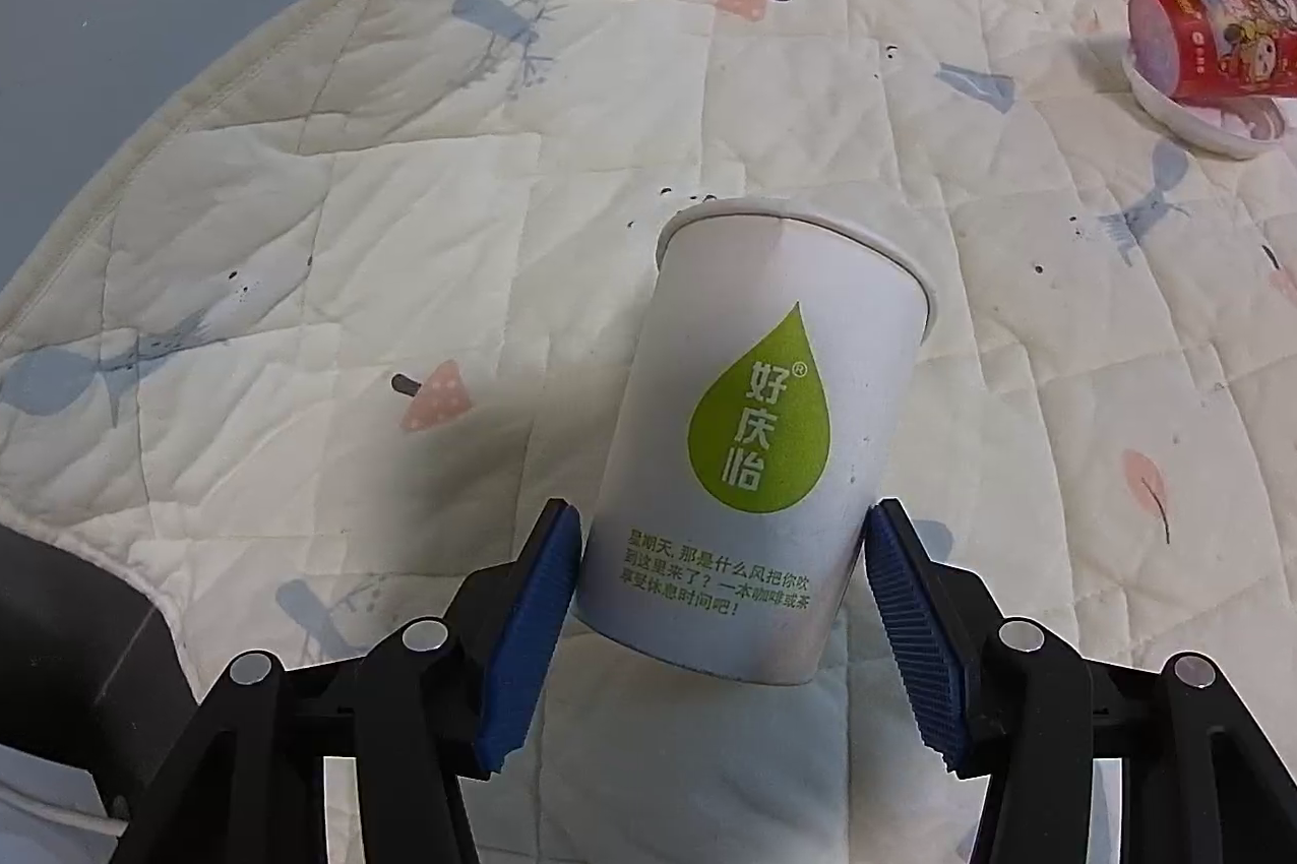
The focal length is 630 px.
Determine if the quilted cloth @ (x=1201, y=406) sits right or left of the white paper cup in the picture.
right
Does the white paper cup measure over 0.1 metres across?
no
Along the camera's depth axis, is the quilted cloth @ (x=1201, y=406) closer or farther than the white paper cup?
farther
